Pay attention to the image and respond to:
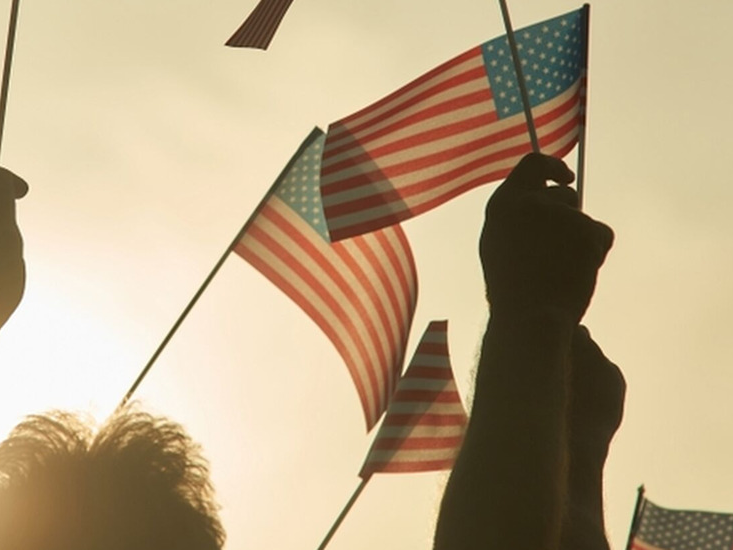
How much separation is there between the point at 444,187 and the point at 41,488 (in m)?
4.83

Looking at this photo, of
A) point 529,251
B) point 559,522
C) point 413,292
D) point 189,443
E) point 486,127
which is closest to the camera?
point 559,522

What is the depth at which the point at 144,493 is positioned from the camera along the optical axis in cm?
266

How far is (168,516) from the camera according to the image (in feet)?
8.69

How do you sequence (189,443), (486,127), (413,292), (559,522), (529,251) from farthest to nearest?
(413,292) > (486,127) > (189,443) > (529,251) > (559,522)

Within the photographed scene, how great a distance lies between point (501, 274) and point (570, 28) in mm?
5424

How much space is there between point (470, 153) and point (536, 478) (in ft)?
18.4

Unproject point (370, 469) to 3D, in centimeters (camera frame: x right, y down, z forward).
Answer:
(2, 114, 848)

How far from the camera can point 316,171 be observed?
321 inches

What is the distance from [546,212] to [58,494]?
3.67 ft

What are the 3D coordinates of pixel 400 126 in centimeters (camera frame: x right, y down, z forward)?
(17, -74, 728)

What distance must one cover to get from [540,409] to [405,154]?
5525 mm

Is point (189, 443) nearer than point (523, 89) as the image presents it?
Yes

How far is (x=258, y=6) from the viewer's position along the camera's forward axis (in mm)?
6716

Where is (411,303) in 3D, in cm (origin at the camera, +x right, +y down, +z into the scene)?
(26, 17, 845)

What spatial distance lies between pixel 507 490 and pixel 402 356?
678cm

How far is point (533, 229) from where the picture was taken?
203 cm

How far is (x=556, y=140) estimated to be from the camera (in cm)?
711

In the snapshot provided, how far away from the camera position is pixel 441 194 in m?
7.30

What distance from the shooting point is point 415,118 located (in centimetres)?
728

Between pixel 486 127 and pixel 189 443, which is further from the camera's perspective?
pixel 486 127

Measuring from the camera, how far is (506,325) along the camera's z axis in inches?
74.5

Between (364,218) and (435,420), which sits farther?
(435,420)
